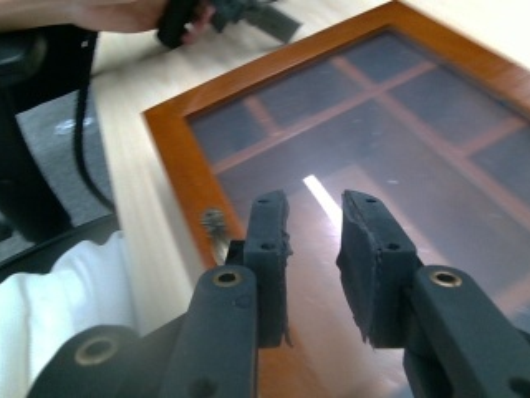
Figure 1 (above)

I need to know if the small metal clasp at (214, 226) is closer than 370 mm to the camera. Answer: yes
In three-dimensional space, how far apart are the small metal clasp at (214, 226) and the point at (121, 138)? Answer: around 195 mm
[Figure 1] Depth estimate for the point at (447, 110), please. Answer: around 195 mm
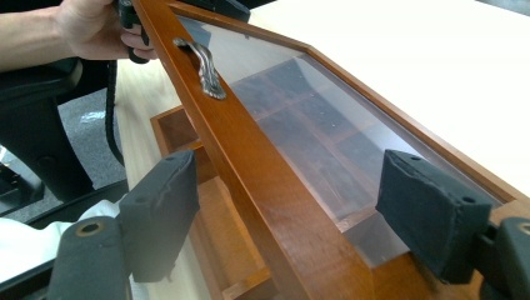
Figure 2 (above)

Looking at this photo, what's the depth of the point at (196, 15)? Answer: around 257 mm
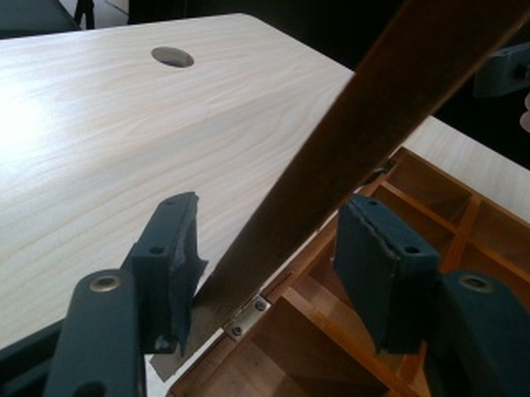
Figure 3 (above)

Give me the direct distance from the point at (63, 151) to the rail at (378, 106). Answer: around 263 mm
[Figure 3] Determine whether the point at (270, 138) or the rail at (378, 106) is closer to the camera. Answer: the rail at (378, 106)
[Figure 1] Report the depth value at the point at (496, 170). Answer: around 168 mm
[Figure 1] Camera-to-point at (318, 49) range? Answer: around 242 mm
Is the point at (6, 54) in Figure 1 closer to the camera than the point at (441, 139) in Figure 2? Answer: no
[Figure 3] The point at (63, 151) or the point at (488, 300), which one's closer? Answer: the point at (488, 300)
